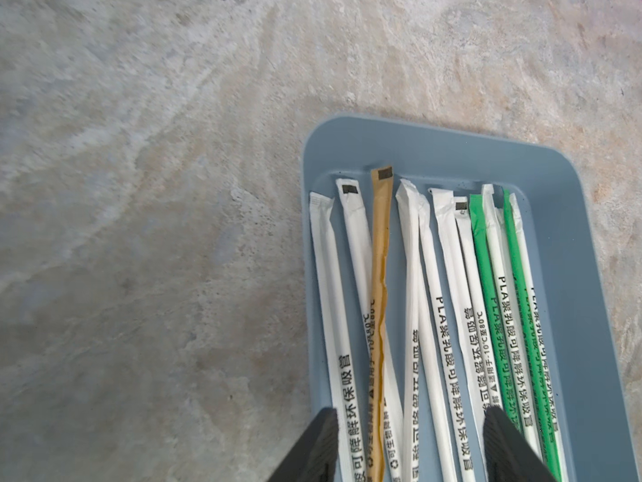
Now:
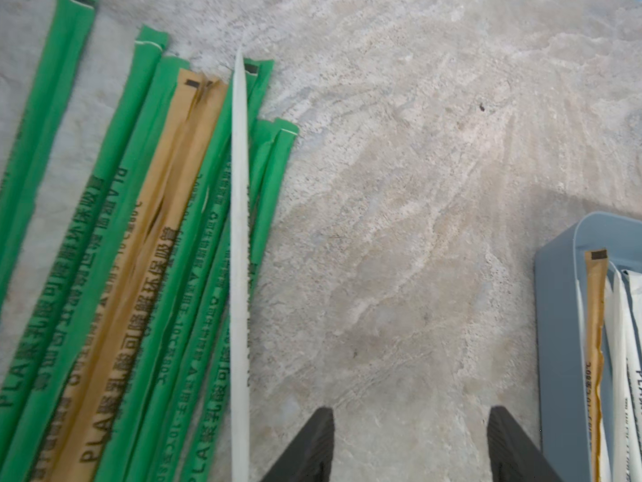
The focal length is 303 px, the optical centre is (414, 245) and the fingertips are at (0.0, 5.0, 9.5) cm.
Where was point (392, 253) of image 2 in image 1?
[56, 204]
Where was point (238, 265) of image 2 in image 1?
out of view
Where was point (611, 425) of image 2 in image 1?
[402, 362]
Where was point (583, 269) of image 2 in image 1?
[369, 193]
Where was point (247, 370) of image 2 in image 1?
out of view
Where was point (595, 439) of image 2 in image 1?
[377, 385]
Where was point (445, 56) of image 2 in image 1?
out of view
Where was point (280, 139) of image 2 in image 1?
out of view
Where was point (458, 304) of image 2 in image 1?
[184, 260]
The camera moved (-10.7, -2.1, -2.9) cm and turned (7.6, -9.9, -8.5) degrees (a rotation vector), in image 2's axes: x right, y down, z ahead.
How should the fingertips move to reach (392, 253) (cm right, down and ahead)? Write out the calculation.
Same point in image 1: (56, 204)
Lens distortion: small
With the camera's turn undone = (56, 204) rotated by (-7.6, 9.9, 8.5) degrees = (171, 208)
Shift in x = 171 - 392 = -221 px
Pixels from centre = 171 - 414 = -243 px
Depth = (focal length * move right - pixels from centre * move ahead) / shift = (303 * (-10.7) - (-243) * (-2.9)) / (-221) = (-3242.1 - 704.7) / (-221) = -3946.8 / (-221) = 17.9 cm
Right of the camera = (x - centre x) * depth / focal length = (392 - 414) * 17.9 / 303 = -1.3 cm
Down from the camera = (y - centre y) * depth / focal length = (253 - 245) * 17.9 / 303 = 0.5 cm
From the fingertips = (right, down, depth) - fingertips = (-1.3, 0.5, 17.9) - (0.0, 5.0, 9.5) = (-1.3, -4.5, 8.4) cm
Between the fingers? no
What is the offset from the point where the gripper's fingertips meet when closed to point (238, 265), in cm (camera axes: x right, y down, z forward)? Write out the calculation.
Same point in image 1: out of view, so can't triangulate
Depth ≈ 14.3 cm
Right of the camera = (x - centre x) * depth / focal length = (238 - 414) * 14.3 / 303 = -8.3 cm
Down from the camera = (y - centre y) * depth / focal length = (265 - 245) * 14.3 / 303 = 0.9 cm
From the fingertips = (right, down, depth) - fingertips = (-8.3, 0.9, 14.3) - (0.0, 5.0, 9.5) = (-8.3, -4.1, 4.8) cm
Between the fingers? no
